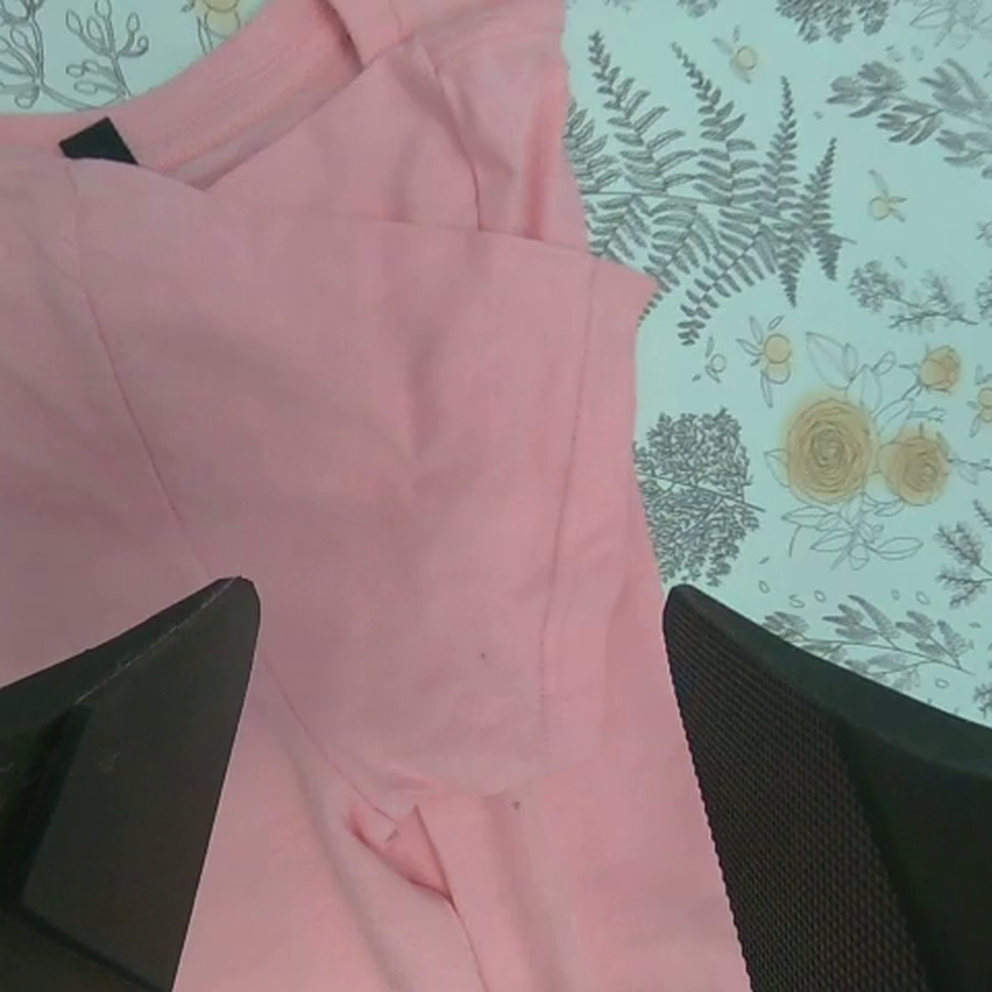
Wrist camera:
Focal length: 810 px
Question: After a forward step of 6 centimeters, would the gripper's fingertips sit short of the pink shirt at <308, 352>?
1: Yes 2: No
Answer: 1

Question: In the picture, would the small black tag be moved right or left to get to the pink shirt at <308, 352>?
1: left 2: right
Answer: 2

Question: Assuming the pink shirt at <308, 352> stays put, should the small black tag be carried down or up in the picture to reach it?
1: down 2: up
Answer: 1

